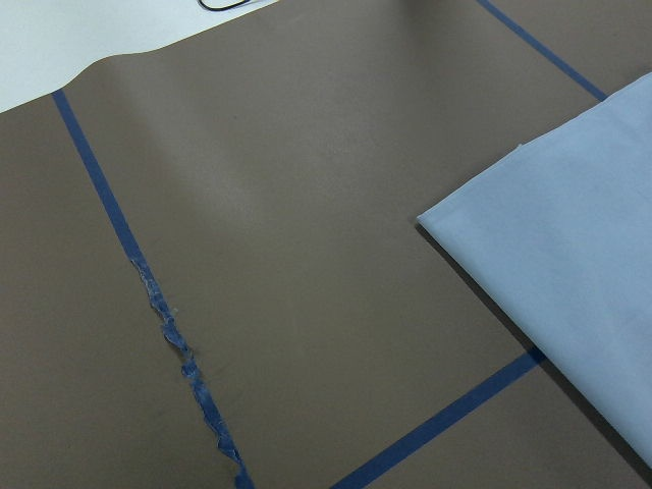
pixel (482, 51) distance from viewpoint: 43.5 centimetres
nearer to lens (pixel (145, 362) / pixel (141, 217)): Pixel (145, 362)
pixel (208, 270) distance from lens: 33.5 centimetres
